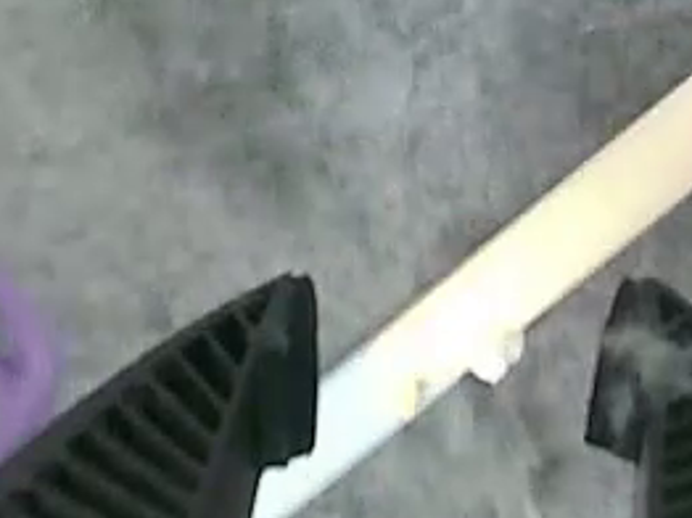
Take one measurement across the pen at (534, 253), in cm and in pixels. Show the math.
Real size ≈ 1.3 cm
Opposite edges: (508, 222), (567, 293)
Apparent size = √((567 − 508)² + (293 − 222)²) = 92 px
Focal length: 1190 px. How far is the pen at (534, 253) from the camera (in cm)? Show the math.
Distance = focal length × real size ÷ apparent size = 1190 × 1.3 ÷ 92 = 16.8 cm
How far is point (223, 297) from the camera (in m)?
0.179
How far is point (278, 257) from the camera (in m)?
0.178
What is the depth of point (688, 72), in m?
0.167
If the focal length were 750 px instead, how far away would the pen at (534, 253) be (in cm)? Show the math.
Distance = focal length × real size ÷ apparent size = 750 × 1.3 ÷ 92 = 10.6 cm
